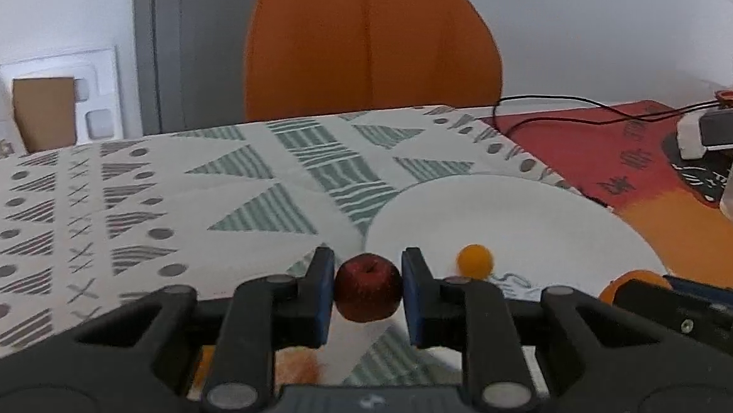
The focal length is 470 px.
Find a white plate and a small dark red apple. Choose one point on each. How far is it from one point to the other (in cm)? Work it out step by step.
White plate: at (544, 234), depth ~ 33.2 cm
Small dark red apple: at (369, 282), depth ~ 12.4 cm
Gap across the image ~ 13.3 cm
Depth gap = 33.2 - 12.4 = 20.8 cm
Total distance = sqrt(gap across the image**2 + depth gap**2) = sqrt(13.3**2 + 20.8**2) = 24.7 cm
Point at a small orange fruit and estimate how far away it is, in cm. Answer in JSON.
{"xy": [474, 260], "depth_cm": 29.0}
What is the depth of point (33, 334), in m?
0.206
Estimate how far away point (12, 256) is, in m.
0.259
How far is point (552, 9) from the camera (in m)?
0.999
